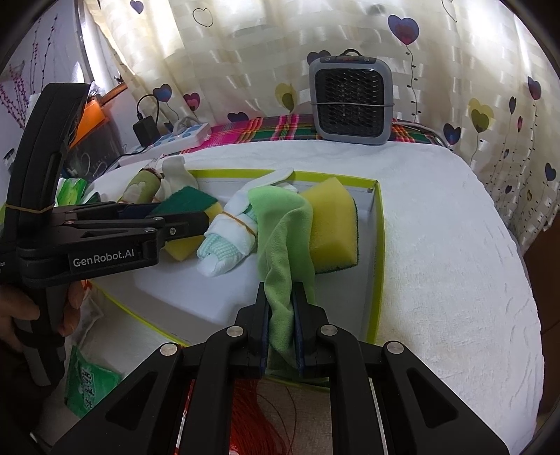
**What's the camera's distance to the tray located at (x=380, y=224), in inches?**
~5.1 inches

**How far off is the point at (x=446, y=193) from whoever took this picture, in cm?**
~18.0 centimetres

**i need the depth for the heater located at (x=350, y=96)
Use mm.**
~232 millimetres

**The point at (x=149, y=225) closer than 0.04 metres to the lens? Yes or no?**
no

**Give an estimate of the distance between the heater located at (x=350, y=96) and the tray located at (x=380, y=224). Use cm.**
~20.7 centimetres

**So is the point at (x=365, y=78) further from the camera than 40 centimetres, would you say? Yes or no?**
no

